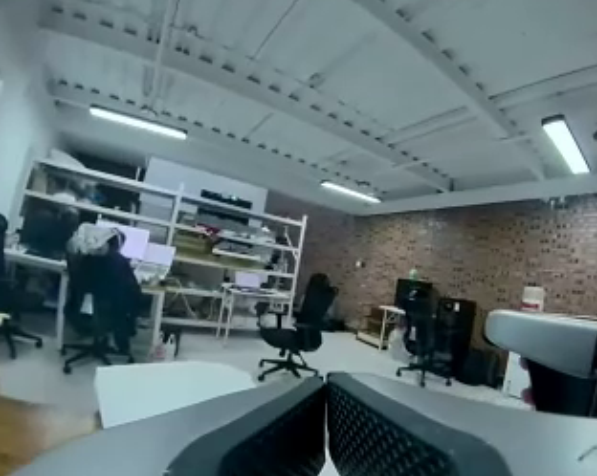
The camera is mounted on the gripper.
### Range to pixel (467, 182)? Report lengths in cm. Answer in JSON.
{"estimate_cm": 399.4}

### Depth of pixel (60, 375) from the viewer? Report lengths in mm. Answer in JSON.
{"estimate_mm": 1754}

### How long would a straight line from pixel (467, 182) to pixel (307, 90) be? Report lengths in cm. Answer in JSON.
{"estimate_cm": 295.0}

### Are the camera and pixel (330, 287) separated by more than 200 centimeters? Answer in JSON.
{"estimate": true}

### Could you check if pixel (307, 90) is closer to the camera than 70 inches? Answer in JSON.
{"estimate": false}

